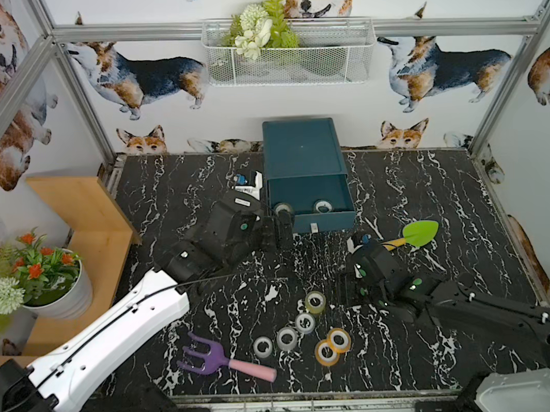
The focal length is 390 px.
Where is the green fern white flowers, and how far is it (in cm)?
(256, 28), 80.9 cm
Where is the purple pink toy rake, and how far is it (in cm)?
(213, 360), 83.8 cm
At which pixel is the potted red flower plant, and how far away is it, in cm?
(56, 284), 78.1 cm
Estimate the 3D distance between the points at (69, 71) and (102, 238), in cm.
44.3
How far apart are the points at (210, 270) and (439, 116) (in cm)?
93.8
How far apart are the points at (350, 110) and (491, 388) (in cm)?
78.6
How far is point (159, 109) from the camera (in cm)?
114.4
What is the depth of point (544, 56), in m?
0.973
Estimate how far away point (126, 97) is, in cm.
110.9
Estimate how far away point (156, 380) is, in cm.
81.7
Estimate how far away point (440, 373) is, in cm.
82.2
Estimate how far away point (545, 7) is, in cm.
91.3
